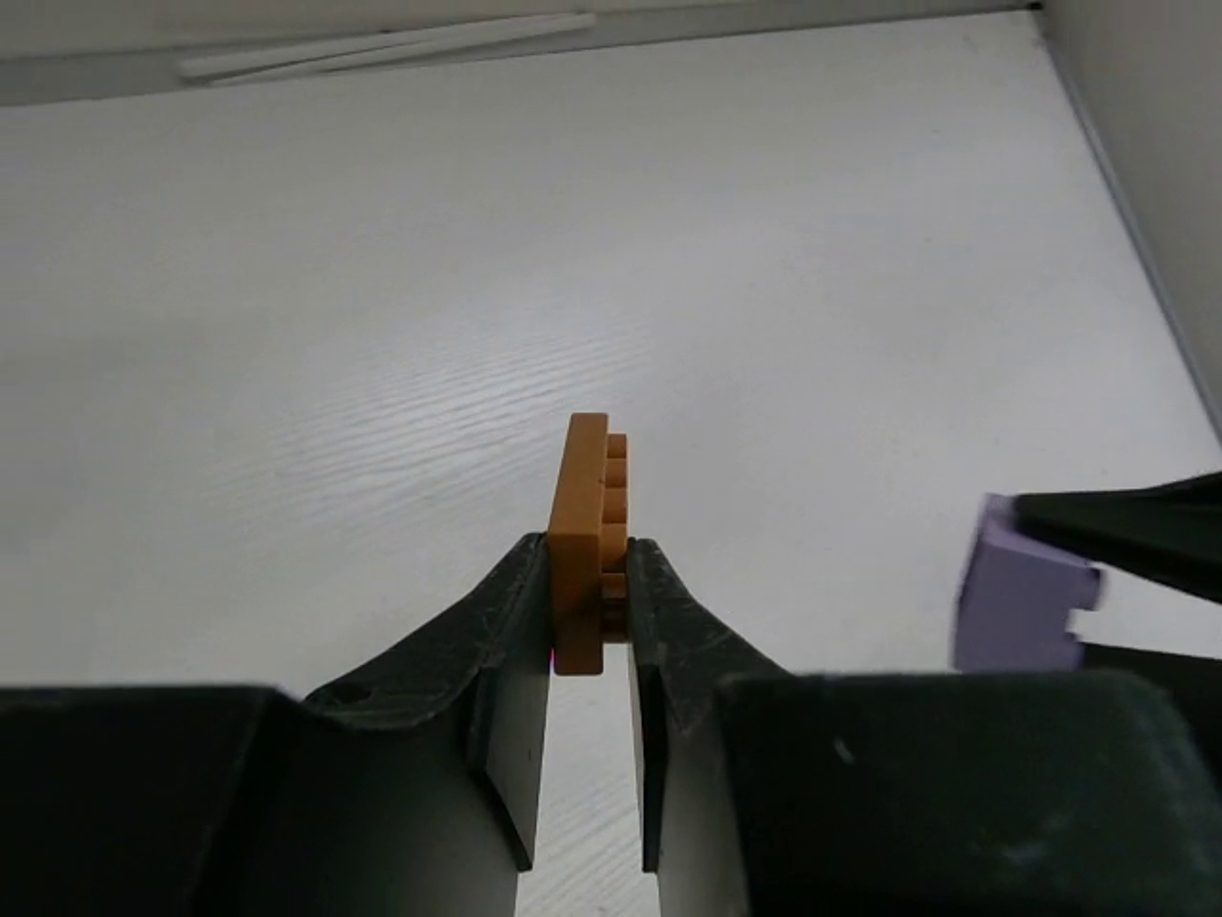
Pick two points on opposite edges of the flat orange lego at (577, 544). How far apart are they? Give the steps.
Actual size ≈ 1.5 cm
Opposite edges: (548, 544), (627, 544)
Apparent size = 627 - 548 = 79 px
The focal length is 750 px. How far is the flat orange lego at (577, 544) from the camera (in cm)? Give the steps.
Depth = focal length · actual size / apparent size = 750 · 1.5 / 79 = 14.2 cm
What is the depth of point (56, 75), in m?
0.316
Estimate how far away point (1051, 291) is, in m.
0.598
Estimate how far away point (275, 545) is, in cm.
31.4
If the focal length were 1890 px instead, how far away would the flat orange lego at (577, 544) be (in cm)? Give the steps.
Depth = focal length · actual size / apparent size = 1890 · 1.5 / 79 = 35.9 cm
